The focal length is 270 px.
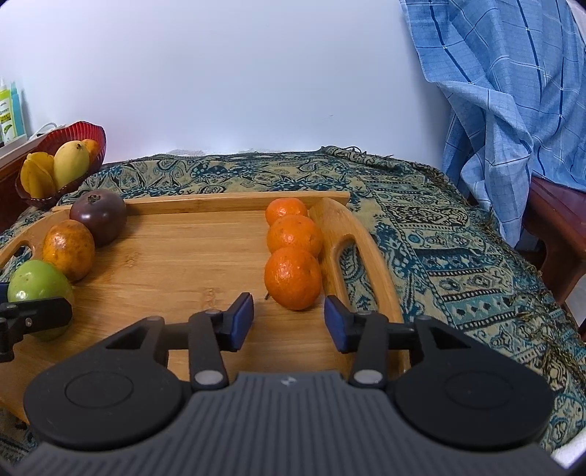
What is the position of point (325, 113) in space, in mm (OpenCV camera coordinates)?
(76, -267, 562)

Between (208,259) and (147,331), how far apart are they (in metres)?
0.147

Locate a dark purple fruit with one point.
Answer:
[98,216]

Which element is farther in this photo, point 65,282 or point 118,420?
point 65,282

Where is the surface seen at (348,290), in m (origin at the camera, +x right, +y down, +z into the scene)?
(0.041, 0.041, 0.194)

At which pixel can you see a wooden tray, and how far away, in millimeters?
(176, 256), 222 millimeters

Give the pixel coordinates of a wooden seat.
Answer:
(557, 227)

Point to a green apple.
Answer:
(37, 284)

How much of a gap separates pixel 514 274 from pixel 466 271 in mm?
74

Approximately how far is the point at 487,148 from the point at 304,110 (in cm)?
39.1

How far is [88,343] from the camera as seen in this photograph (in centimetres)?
14.3

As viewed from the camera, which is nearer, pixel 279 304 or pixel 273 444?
pixel 273 444

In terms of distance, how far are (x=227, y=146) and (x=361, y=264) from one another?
0.483 metres

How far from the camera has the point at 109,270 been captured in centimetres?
20.4

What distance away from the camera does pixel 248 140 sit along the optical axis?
591 millimetres

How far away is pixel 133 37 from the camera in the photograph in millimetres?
428

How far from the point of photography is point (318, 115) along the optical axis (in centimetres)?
56.4

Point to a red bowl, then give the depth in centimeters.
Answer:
(79, 134), 42.8 centimeters

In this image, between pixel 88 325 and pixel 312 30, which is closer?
pixel 88 325

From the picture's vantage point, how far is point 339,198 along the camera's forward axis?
0.917 ft

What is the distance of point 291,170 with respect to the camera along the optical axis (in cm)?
42.0

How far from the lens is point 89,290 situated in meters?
0.182
